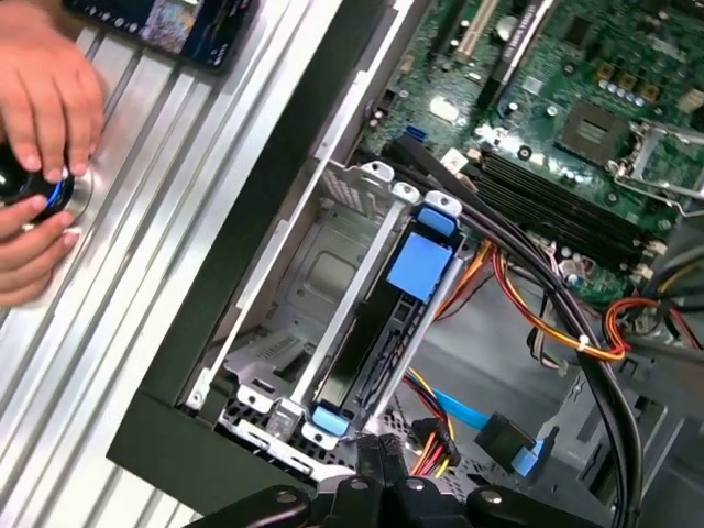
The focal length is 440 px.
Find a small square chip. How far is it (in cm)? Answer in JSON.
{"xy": [592, 132], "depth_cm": 33.3}
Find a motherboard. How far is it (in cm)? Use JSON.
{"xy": [570, 101], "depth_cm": 33.5}
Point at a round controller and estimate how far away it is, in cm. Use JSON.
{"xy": [69, 195], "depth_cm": 36.0}
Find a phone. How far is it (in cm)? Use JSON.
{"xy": [199, 32], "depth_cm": 36.1}
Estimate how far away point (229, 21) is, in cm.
35.9
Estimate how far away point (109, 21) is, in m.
0.369
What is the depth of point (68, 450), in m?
0.374
